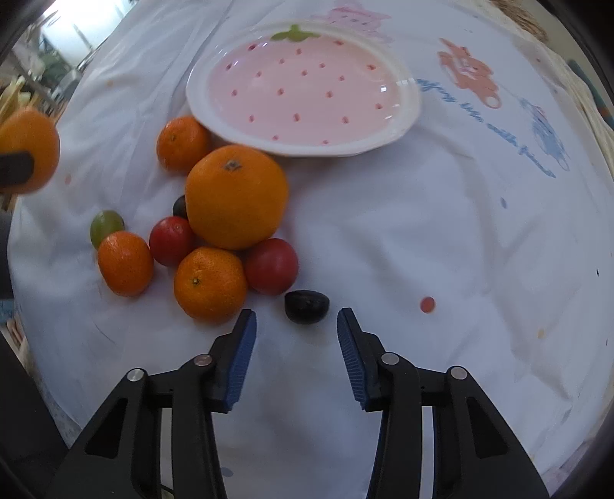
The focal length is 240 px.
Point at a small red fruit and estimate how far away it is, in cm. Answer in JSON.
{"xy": [271, 264], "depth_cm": 12.7}
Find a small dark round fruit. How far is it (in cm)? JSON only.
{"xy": [306, 307], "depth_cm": 12.3}
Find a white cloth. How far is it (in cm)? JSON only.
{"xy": [470, 219], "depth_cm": 14.7}
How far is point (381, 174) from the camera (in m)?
0.152
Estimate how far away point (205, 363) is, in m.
0.072
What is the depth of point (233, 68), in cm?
16.9
